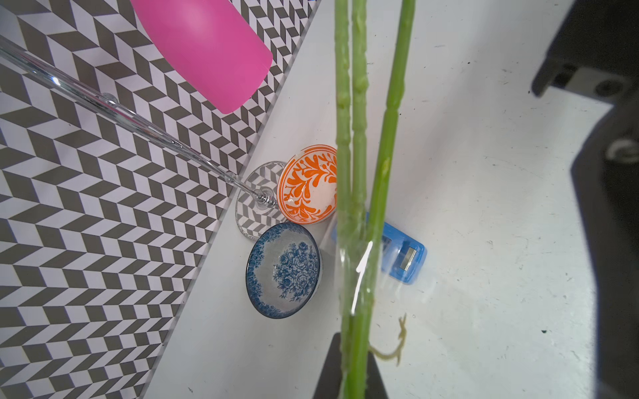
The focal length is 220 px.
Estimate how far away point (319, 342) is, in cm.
30.8
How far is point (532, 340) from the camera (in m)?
0.226
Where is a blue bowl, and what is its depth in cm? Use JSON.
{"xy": [283, 266], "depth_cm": 34.1}
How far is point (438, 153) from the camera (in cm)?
31.5
